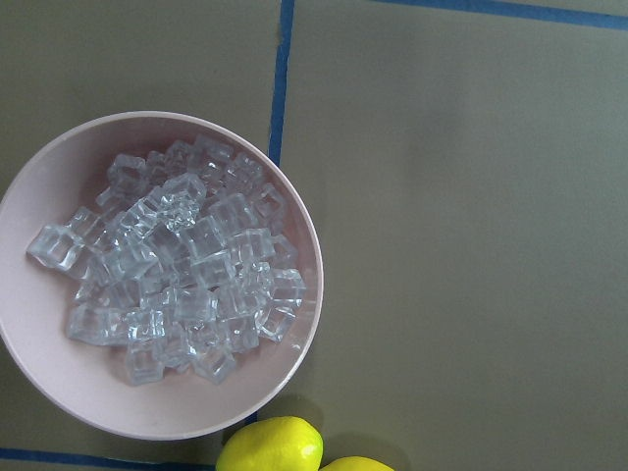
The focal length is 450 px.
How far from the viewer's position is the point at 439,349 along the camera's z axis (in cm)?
38.0

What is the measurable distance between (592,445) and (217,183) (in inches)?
15.19

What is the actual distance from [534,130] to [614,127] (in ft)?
0.21

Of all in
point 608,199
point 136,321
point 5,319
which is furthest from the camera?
point 608,199

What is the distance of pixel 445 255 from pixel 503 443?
172 millimetres

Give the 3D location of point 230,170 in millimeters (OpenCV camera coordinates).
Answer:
(-56, -42, 297)

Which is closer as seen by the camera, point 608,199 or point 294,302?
point 294,302

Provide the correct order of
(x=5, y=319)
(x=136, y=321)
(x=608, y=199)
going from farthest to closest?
(x=608, y=199) > (x=136, y=321) > (x=5, y=319)

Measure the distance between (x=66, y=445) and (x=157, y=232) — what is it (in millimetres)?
223

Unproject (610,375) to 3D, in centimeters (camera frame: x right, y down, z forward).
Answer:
(25.2, 12.0, 38.5)

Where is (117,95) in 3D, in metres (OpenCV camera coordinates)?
(-0.154, -0.108, 0.352)

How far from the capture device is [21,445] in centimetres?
38.0

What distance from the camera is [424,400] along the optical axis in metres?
0.38

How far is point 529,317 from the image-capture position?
378 millimetres

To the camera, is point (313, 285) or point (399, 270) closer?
point (313, 285)

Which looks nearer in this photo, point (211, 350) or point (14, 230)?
point (14, 230)

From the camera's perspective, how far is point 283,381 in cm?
28.3

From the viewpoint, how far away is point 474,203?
0.37 m

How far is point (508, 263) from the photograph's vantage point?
1.223 ft

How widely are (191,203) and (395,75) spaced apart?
0.609 feet

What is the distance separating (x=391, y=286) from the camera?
373 millimetres

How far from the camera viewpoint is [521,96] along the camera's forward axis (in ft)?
1.17

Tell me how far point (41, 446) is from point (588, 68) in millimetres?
544
